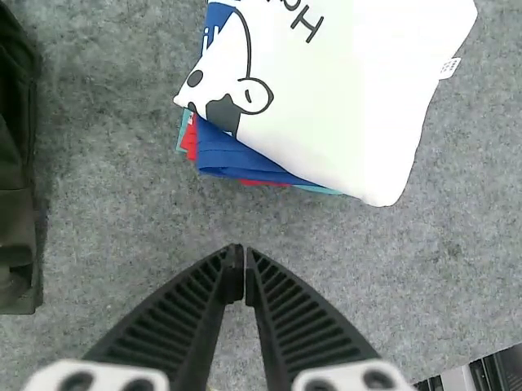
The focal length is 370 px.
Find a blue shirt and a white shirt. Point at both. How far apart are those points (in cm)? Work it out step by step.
Blue shirt: at (237, 155), depth ≈ 22.0 cm
White shirt: at (342, 90), depth ≈ 22.3 cm
Offset across the image ≈ 7.5 cm
Depth offset = 22.3 - 22.0 = 0.3 cm
Straight-line distance = √(offset across the image² + depth offset²) = √(7.5² + 0.3²) = 7.5 cm
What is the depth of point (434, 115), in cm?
31.6
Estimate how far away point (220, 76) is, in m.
0.216
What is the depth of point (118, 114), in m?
0.264
